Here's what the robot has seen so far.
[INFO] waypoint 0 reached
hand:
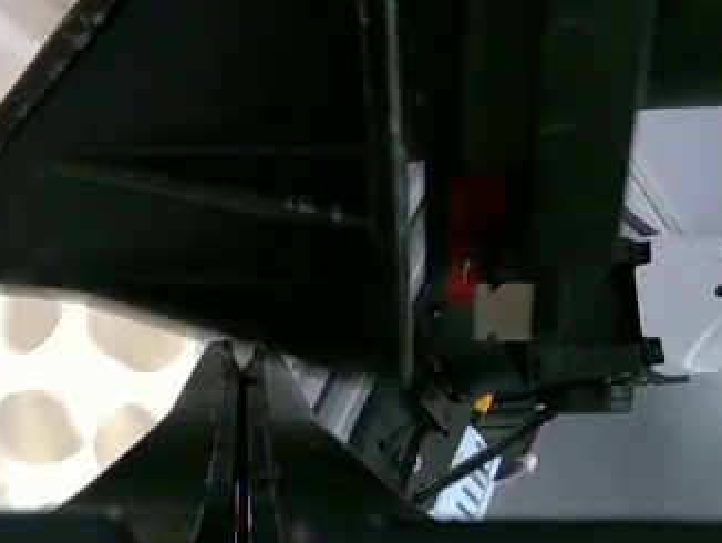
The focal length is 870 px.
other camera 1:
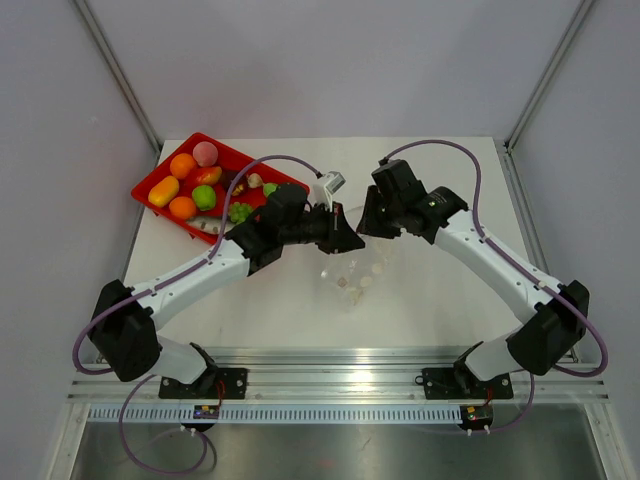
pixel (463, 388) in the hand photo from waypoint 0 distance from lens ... 21 in.
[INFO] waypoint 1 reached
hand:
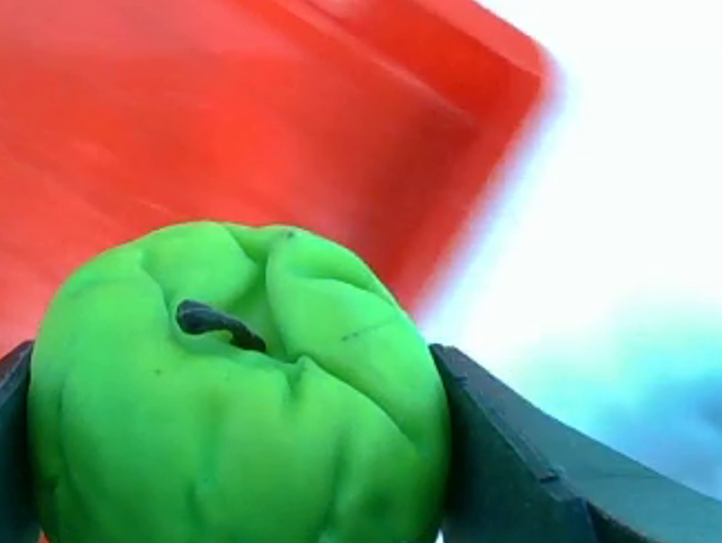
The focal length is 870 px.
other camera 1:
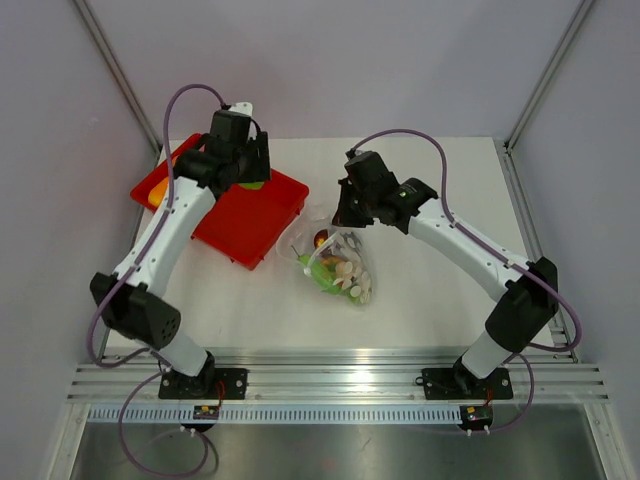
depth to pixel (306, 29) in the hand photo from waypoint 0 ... 4 in.
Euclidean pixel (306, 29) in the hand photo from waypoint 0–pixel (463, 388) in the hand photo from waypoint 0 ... 17 in.
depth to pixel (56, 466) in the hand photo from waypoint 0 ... 14 in.
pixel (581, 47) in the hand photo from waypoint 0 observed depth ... 3 in.
